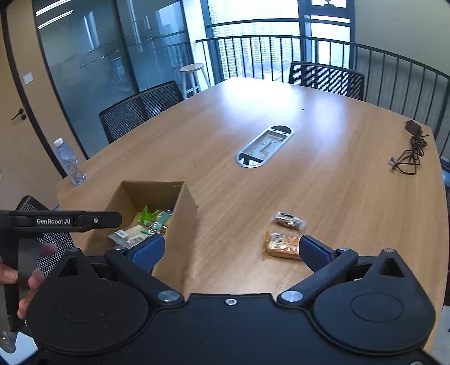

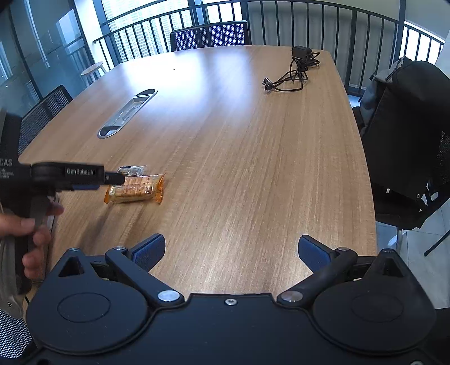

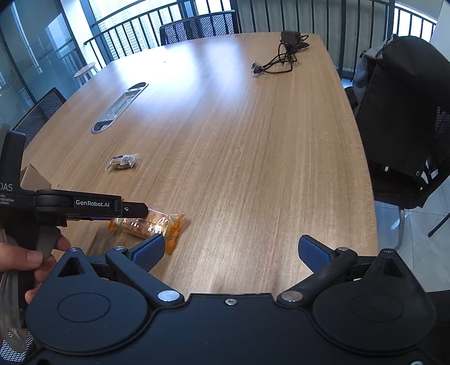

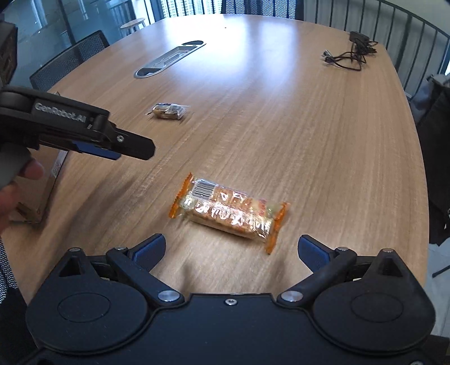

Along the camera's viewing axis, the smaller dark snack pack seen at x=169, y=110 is 29.3 centimetres out.
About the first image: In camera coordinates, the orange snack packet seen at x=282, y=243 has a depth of 35.6 centimetres.
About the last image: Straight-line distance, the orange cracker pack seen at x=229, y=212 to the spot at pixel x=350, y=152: 18.2 centimetres.
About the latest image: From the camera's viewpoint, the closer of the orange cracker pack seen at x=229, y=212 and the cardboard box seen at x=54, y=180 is the orange cracker pack.
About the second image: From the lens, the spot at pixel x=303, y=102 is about 44.3 centimetres away.
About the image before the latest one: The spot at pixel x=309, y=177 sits 27.4 centimetres from the camera.
